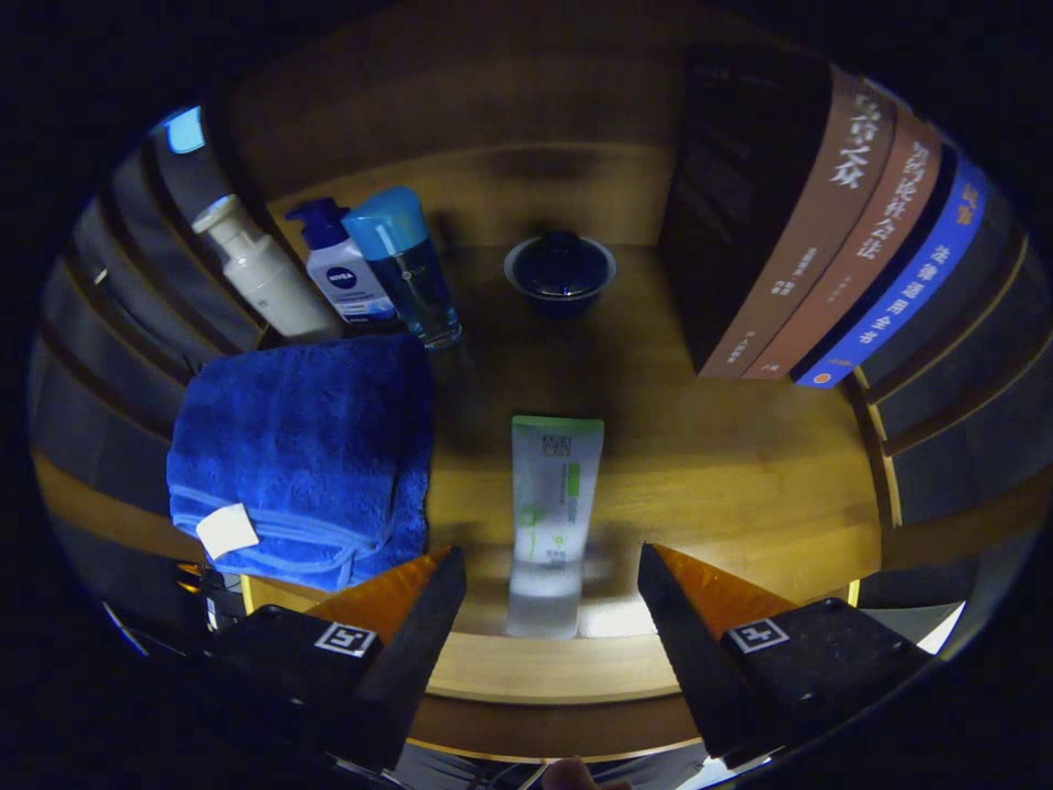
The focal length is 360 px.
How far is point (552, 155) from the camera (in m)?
0.204
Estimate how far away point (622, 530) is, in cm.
19.5
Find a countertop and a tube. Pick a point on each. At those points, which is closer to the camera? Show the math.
Countertop: pixel (720, 460), depth: about 21.0 cm
Tube: pixel (552, 517), depth: about 17.9 cm
Depths: 17.9 < 21.0
Answer: tube
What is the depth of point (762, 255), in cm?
12.9
